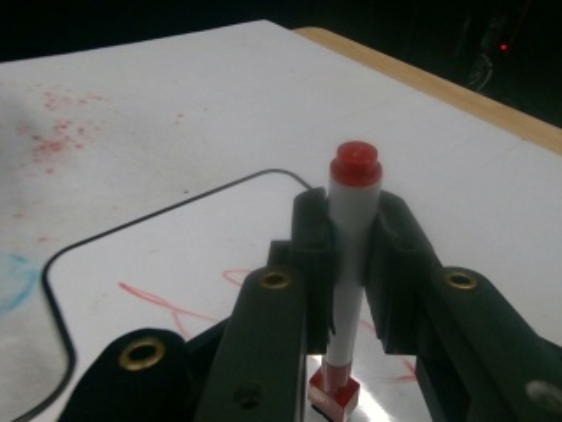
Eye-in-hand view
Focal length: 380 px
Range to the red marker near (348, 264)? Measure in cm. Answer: roughly 9.2 centimeters
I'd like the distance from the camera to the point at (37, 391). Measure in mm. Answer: roughly 163 millimeters
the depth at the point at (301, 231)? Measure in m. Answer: roughly 0.082 meters
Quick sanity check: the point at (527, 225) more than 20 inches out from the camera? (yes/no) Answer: no
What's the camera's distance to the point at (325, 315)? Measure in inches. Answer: roughly 3.1 inches
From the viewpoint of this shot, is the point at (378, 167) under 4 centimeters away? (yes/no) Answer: no
